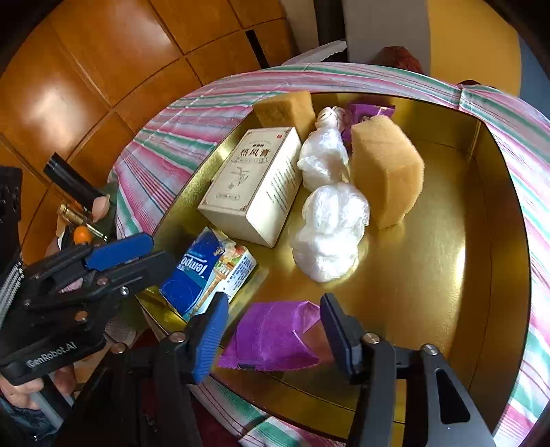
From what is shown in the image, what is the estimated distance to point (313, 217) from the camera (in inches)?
5.10

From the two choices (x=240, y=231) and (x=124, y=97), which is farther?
(x=124, y=97)

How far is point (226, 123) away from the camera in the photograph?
0.344 meters

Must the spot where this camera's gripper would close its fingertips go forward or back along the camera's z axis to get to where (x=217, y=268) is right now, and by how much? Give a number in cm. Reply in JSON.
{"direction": "forward", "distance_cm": 2.2}

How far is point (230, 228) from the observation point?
0.163m

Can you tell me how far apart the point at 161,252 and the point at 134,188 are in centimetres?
33.3

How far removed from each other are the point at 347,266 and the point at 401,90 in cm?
33.0

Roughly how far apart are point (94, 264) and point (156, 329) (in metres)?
0.100

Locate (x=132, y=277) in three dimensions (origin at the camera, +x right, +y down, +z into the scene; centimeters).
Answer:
(-7.8, 2.0, 9.7)

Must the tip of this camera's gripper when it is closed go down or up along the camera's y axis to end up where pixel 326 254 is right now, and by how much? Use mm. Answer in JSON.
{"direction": "up", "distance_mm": 28}

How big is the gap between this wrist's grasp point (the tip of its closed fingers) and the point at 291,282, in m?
0.032

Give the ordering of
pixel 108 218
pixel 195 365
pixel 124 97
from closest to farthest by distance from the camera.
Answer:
pixel 195 365 < pixel 108 218 < pixel 124 97

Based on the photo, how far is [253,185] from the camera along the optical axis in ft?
0.479

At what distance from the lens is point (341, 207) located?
4.91 inches

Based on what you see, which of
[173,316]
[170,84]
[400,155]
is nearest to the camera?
[400,155]

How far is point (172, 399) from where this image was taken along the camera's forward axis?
45mm

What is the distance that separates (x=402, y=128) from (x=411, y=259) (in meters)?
0.155

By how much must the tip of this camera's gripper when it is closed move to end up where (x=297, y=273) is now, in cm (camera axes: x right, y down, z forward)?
(1.8, -1.2, 3.1)

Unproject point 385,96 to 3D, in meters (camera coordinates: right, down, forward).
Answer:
(0.119, -0.154, 0.163)

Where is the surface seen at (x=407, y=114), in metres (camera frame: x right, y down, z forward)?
(0.145, -0.137, 0.165)

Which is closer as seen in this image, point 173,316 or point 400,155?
point 400,155

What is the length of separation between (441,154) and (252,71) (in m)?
1.117

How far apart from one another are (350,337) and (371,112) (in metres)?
0.200

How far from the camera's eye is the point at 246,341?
0.342 ft

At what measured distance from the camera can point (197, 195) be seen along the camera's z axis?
195 millimetres

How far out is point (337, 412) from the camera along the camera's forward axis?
99 millimetres
